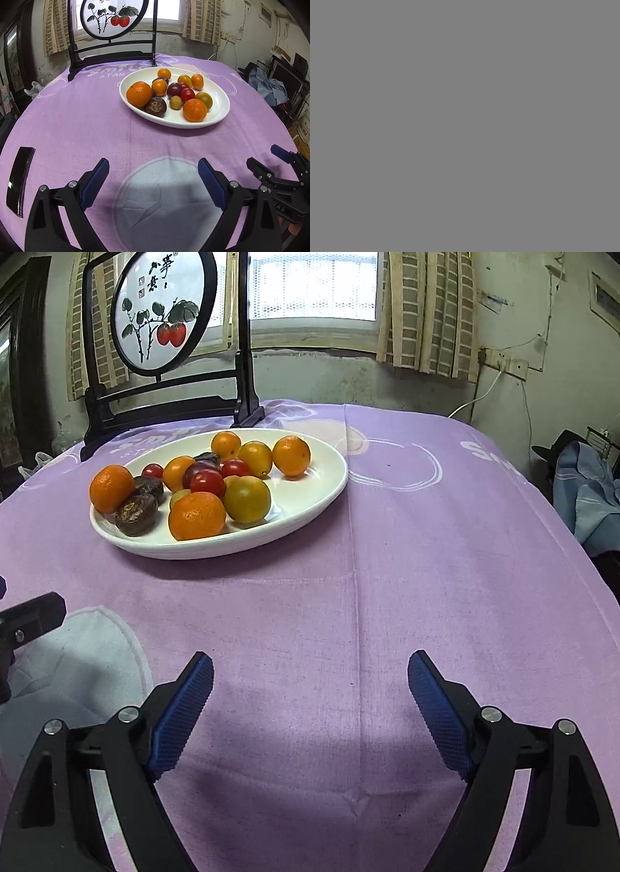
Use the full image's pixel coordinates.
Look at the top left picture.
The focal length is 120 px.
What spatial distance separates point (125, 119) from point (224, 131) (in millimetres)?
196

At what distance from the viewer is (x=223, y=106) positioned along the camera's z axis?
230 millimetres

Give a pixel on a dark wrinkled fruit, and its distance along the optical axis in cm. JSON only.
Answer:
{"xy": [155, 106], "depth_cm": 20.3}

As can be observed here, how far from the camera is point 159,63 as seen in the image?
44.6cm

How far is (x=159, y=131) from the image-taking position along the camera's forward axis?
0.203 meters

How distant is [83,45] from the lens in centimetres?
76.5

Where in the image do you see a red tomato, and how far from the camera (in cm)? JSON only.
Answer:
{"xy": [187, 94], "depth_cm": 21.4}

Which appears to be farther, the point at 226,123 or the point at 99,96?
the point at 99,96

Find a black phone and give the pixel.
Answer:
[19, 179]

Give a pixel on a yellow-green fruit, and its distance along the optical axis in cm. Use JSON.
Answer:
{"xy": [204, 100], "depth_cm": 21.8}

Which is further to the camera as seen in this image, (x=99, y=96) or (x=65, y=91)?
(x=65, y=91)

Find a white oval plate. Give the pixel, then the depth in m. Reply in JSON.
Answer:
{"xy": [219, 118], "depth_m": 0.181}

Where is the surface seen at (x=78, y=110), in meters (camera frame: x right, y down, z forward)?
(-0.172, -0.039, 0.232)

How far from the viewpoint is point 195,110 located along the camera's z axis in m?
0.191

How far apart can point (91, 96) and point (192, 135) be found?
25.4 centimetres

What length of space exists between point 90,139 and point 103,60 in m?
0.375

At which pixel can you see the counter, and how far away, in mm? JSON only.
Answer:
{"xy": [97, 125], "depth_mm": 205}

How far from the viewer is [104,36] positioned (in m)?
0.329

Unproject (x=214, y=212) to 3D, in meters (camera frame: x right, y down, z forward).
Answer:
(0.080, 0.111, 0.112)

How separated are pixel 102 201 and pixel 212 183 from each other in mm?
129

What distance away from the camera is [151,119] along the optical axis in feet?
0.597

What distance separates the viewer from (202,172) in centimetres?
10.1

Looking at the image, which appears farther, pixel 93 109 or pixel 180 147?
pixel 93 109
